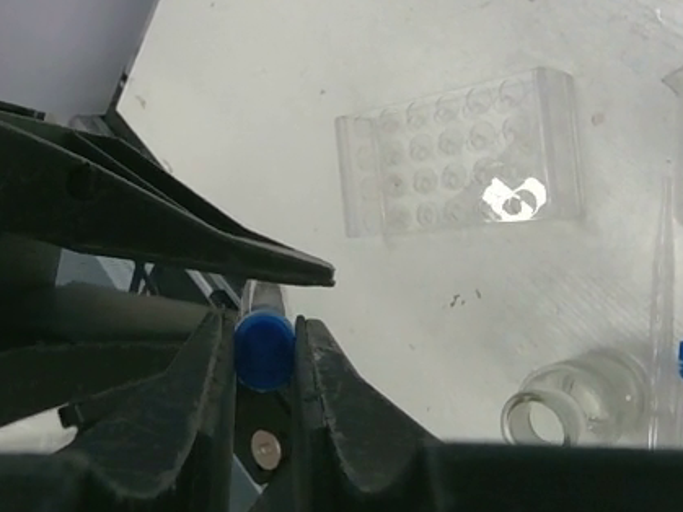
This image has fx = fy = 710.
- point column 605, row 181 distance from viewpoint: 37.5 cm
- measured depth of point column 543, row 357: 40.4 cm
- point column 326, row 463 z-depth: 7.2 cm
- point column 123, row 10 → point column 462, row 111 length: 37.1 cm
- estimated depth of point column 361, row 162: 47.0 cm
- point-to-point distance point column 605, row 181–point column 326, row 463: 33.7 cm
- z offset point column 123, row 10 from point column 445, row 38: 20.7 cm
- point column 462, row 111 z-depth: 42.2 cm
